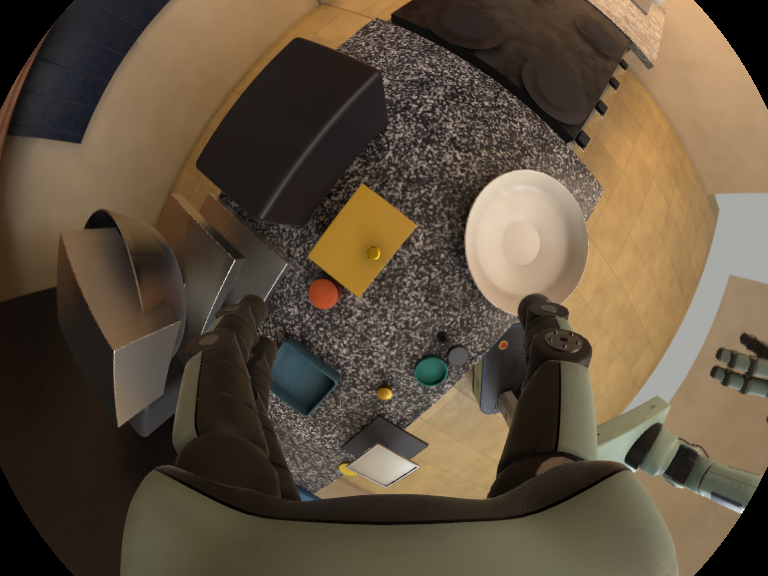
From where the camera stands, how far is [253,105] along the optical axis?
0.878ft

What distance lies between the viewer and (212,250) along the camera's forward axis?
32.2 cm

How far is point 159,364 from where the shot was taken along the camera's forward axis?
0.706 feet

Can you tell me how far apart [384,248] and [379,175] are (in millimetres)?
149

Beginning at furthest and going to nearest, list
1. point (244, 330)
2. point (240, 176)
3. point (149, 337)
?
point (240, 176) → point (149, 337) → point (244, 330)

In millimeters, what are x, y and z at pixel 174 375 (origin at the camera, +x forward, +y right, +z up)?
(404, -459, -192)

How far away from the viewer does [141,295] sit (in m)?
0.18

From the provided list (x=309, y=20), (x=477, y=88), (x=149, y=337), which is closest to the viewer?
(x=149, y=337)

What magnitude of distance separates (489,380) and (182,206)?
4.588 ft

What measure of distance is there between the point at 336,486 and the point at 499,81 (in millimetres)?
2540

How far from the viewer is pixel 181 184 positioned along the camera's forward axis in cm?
138.2

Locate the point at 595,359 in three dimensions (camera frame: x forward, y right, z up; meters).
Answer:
(1.399, 1.586, -0.536)

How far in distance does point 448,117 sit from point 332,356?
0.54 m

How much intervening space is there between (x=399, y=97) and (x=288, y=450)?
90.2 centimetres

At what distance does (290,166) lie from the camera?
28.4 cm

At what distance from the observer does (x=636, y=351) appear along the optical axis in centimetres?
135.8

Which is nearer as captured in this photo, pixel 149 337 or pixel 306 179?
pixel 149 337

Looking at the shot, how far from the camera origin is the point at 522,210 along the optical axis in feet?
1.37

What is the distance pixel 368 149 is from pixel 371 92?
15.5 centimetres

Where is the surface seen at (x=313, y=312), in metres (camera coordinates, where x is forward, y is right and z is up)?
(0.497, -0.141, -0.049)

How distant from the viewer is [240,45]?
944mm

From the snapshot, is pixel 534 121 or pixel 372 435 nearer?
pixel 534 121

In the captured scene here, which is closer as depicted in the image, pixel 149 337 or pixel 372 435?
pixel 149 337
